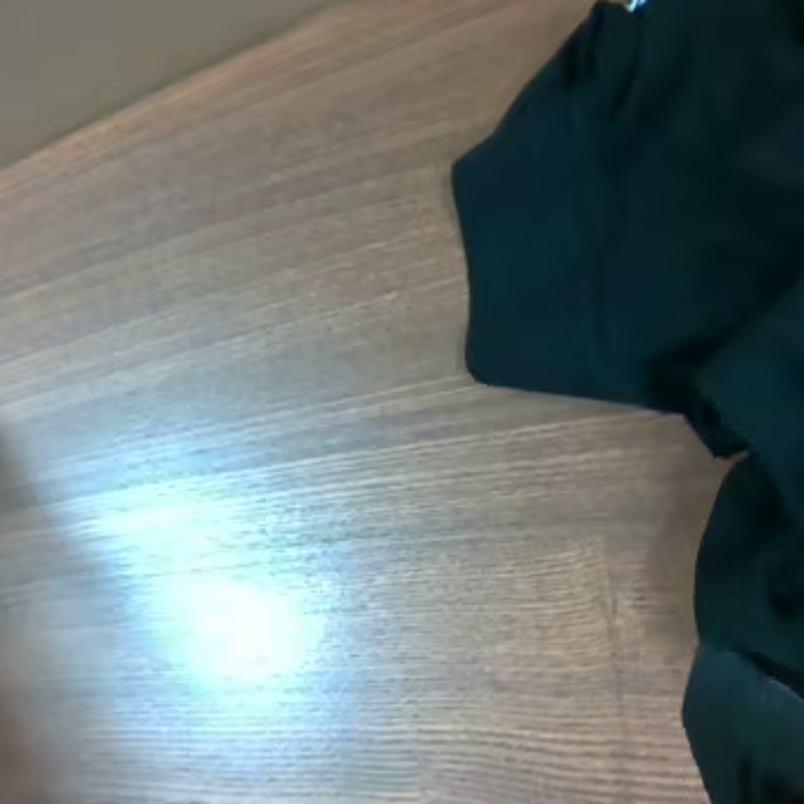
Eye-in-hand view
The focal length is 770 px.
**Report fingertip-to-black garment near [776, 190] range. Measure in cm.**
about 21.4 cm

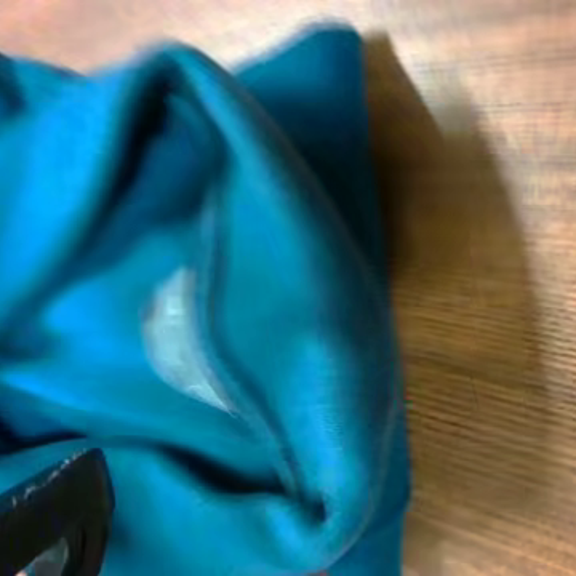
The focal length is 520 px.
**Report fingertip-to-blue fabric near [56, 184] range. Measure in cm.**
about 11.7 cm

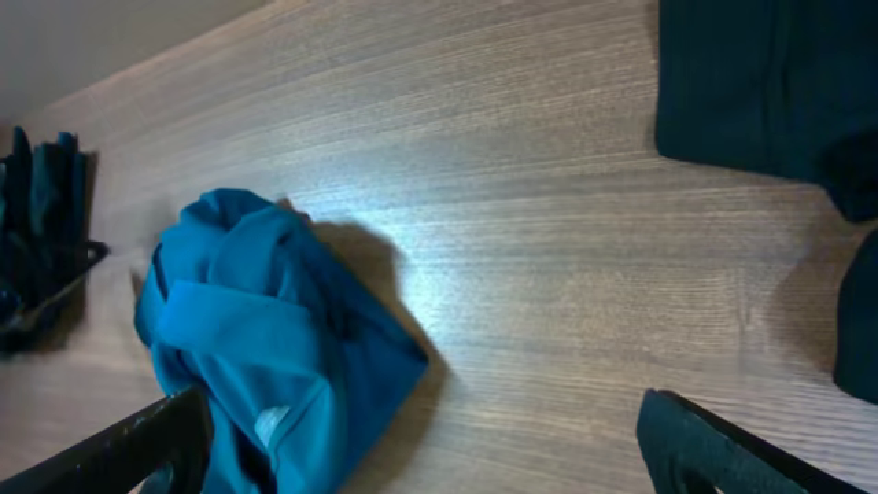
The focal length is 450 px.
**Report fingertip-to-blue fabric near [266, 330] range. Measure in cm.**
about 22.3 cm

